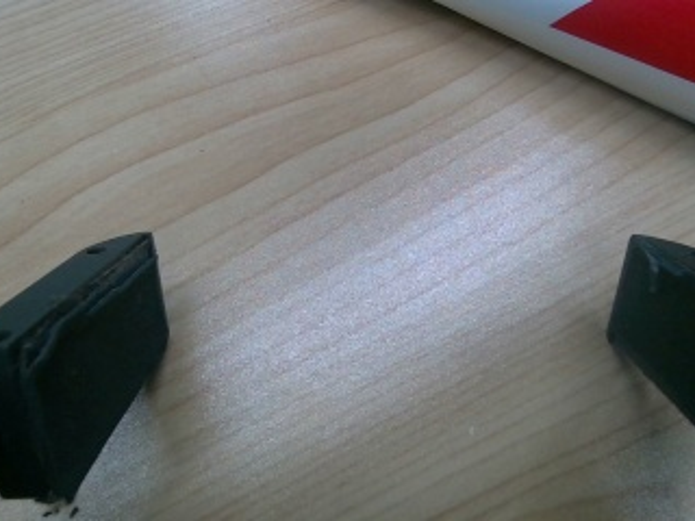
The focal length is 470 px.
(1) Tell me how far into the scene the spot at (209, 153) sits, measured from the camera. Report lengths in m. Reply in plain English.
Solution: The camera sees the spot at (209, 153) at a depth of 0.116 meters.
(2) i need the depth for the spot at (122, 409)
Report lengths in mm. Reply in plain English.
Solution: Seen from the camera, the spot at (122, 409) lies at a depth of 75 millimeters.
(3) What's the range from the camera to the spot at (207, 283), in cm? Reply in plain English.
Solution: The spot at (207, 283) has a depth from the camera of 10.4 centimeters.
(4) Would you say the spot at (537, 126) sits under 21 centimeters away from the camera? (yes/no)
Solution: yes
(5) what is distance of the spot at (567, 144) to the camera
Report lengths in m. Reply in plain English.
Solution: In camera coordinates, the spot at (567, 144) has a depth of 0.118 meters.
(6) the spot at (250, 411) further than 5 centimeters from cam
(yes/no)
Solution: yes
